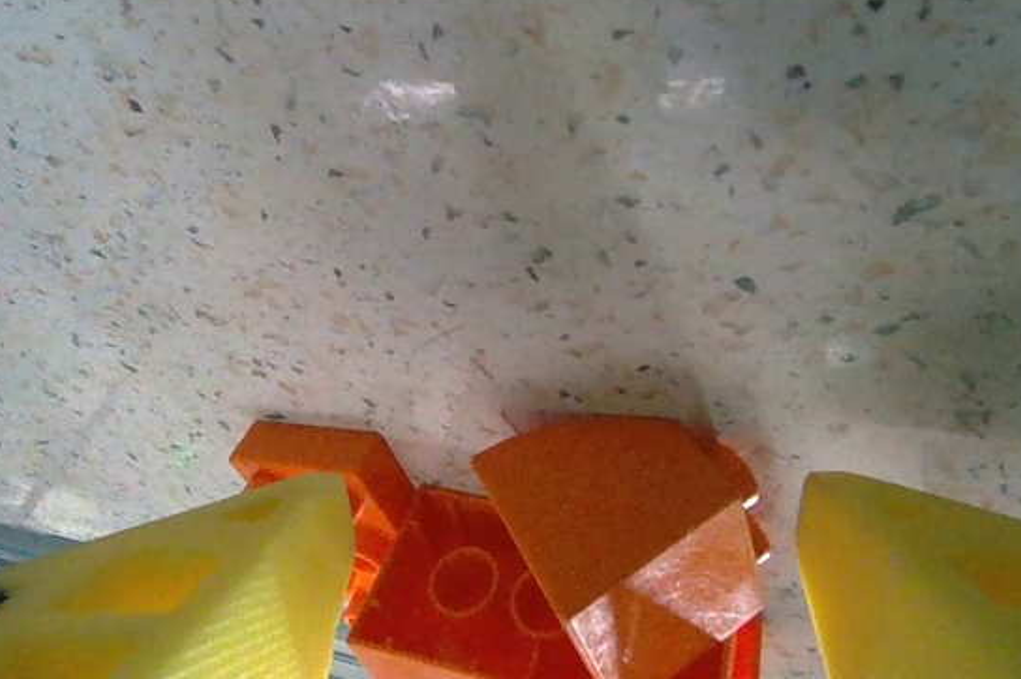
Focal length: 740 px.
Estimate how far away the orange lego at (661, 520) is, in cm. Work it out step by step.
Physical size ≈ 3.3 cm
Edge pixels: (539, 585), (748, 474)
Apparent size = sqrt((748 - 539)^2 + (585 - 474)^2) = 237 px
Distance from the camera = focal length * physical size / apparent size = 740 * 3.3 / 237 = 10.3 cm
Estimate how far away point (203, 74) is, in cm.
9.2
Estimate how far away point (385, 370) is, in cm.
12.4
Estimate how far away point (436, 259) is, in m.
0.102
